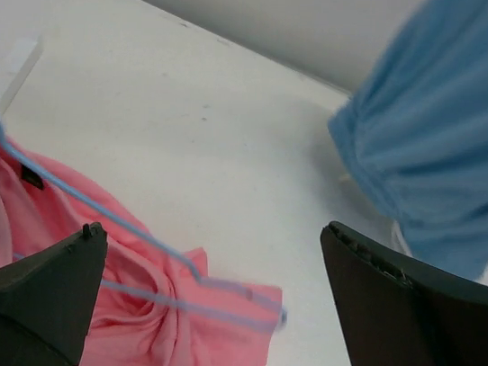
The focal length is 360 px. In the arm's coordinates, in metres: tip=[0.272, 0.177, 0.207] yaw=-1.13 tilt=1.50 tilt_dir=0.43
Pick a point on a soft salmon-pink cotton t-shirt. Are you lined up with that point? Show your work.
Soft salmon-pink cotton t-shirt: at (142, 343)
Where the gripper would land, going straight down: (176, 331)
Offset right in the image ≈ -0.025 m
Offset up in the image ≈ -0.006 m
Image right, in the arm's axes = (cos(yaw), sin(yaw)) = (cos(-1.13), sin(-1.13)) = (0.427, -0.904)
Image up, in the arm's axes = (-sin(yaw), cos(yaw)) = (0.904, 0.427)
Move = offset right × image right + offset up × image up = -0.025 × (0.427, -0.904) + (-0.006) × (0.904, 0.427) = (-0.016, 0.020) m
New position = tip + move = (0.272, 0.177) + (-0.016, 0.020) = (0.256, 0.197) m
Distance to move = √((-0.016)² + 0.020²) = 0.026 m
Lined up (within 0.02 m)? 0.026 ≥ 0.02, so no
